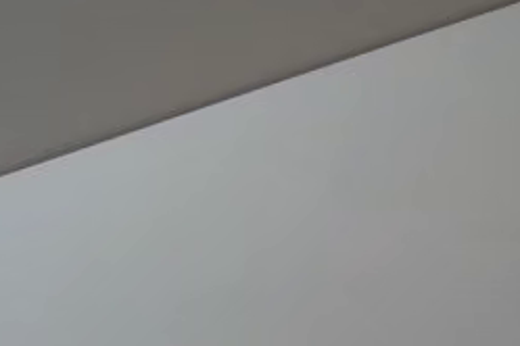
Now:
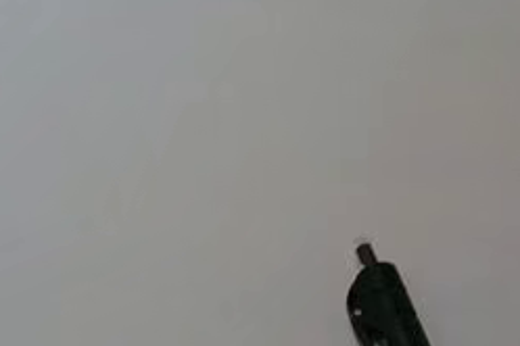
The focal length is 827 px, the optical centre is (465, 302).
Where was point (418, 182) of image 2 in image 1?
[479, 342]
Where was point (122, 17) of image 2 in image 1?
[246, 220]
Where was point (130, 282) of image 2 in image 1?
out of view
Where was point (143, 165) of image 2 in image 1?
[268, 333]
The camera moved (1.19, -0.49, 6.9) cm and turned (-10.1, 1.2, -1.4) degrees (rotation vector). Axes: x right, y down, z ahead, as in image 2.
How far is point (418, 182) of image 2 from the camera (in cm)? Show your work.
Match in image 1: (479, 342)
Lens distortion: small
With the camera's turn undone = (479, 342) rotated by (10.1, -1.2, 1.4) degrees = (462, 196)
Disparity in x = 462 - 418 = 44 px
Pixels from centre = 462 - 465 = -3 px
Depth = (focal length × move right - pixels from centre × move ahead) / disparity = (827 × 1.19 - (-3) × 6.9) / 44 = (984.13 - (-20.7)) / 44 = 1004.83 / 44 = 22.8 cm
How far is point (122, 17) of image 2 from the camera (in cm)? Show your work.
Match in image 1: (246, 220)
Lens distortion: small
With the camera's turn undone = (246, 220) rotated by (10.1, -1.2, 1.4) degrees = (223, 62)
Disparity in x = 223 - 122 = 101 px
Pixels from centre = 223 - 465 = -242 px
Depth = (focal length × move right - pixels from centre × move ahead) / disparity = (827 × 1.19 - (-242) × 6.9) / 101 = (984.13 - (-1669.8)) / 101 = 2653.93 / 101 = 26.3 cm
